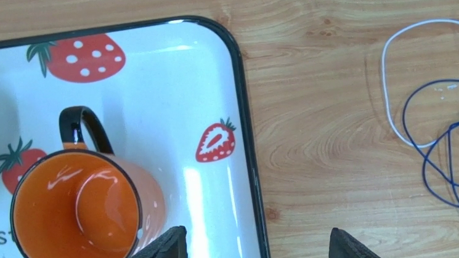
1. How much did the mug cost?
I can't tell the mug's price from a photo.
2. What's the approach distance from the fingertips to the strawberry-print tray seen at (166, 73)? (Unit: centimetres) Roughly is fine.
about 22 cm
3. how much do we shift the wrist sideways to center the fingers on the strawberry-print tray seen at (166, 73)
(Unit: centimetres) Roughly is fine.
left by 8 cm
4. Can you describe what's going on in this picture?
An orange mug with a dark handle stands on a white, dark-rimmed tray decorated with strawberries, all on a wooden surface. A white cord and a dark blue cord lie loosely on the right. Two dark gripper tips poke in at the bottom edge.
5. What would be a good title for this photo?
Orange Mug on a Strawberry Tray.
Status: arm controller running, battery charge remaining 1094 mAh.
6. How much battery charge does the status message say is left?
It says 1094 mAh of charge remains.
